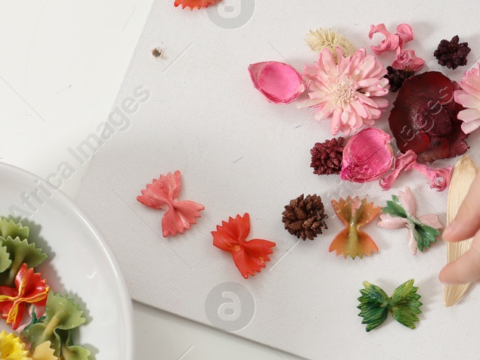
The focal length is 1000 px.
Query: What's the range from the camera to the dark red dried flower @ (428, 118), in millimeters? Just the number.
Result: 521
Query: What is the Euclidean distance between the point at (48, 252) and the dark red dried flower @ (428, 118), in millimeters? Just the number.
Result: 200
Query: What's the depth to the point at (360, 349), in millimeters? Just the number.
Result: 499
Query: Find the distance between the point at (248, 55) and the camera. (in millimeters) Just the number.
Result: 536
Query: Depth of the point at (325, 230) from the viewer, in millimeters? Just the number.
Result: 512
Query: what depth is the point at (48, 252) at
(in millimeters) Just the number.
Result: 478
